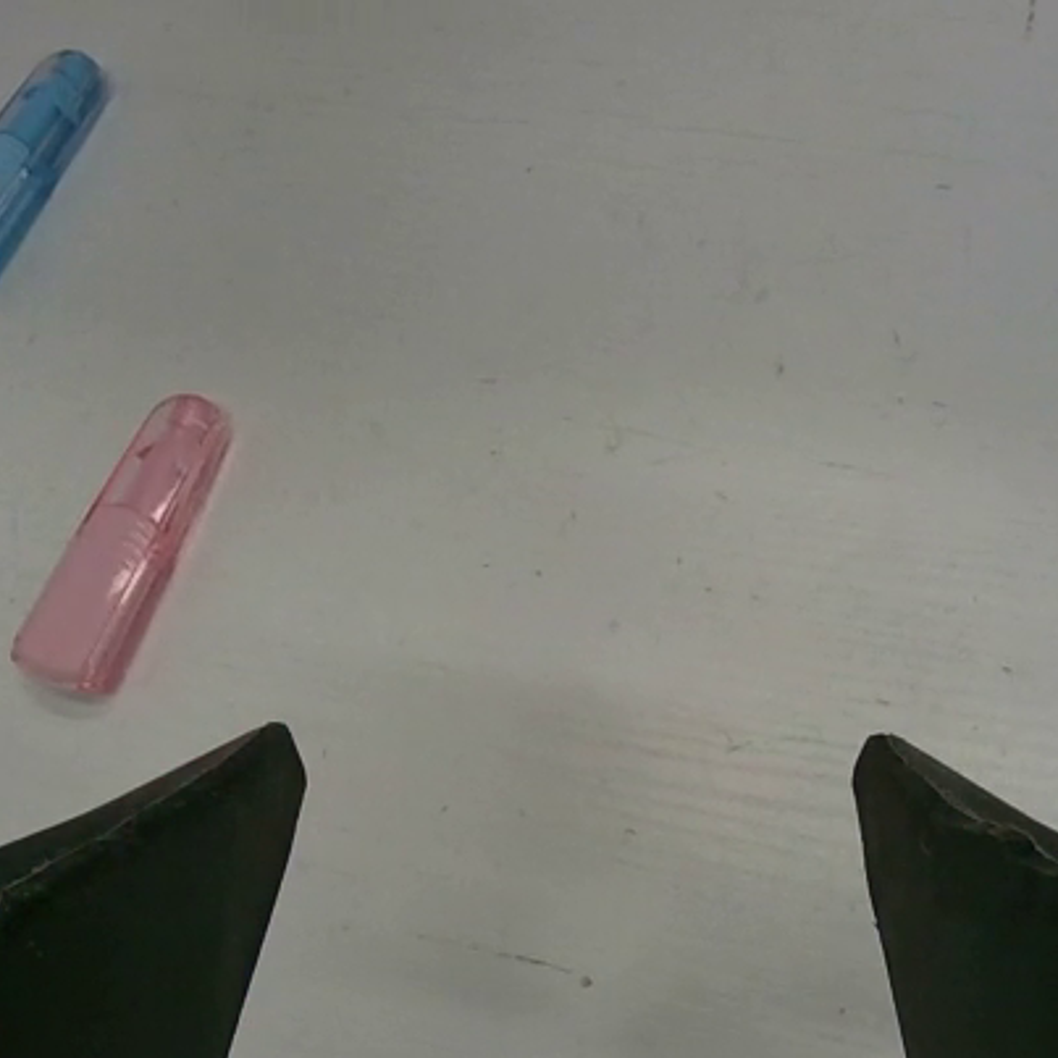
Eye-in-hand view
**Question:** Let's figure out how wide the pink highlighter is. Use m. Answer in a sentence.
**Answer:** It measures about 0.026 meters.

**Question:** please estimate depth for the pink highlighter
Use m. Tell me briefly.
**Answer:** Maybe 0.258 meters.

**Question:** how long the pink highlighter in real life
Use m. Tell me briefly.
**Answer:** Roughly 0.085 meters.

